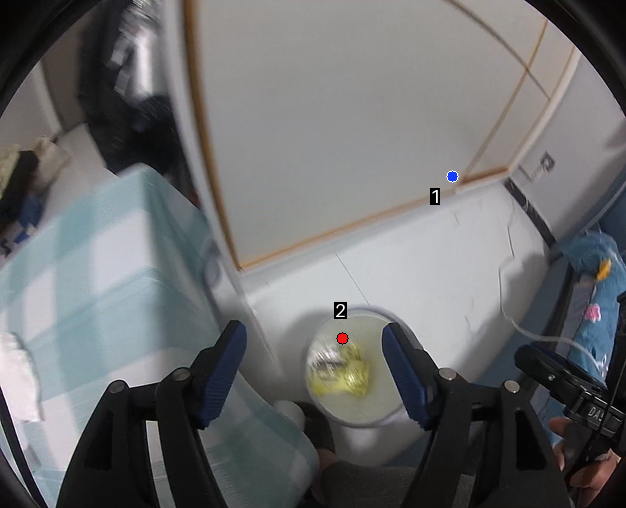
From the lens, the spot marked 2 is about 53 centimeters away.
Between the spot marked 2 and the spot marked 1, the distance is 61 centimeters.
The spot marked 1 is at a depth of 65 centimeters.
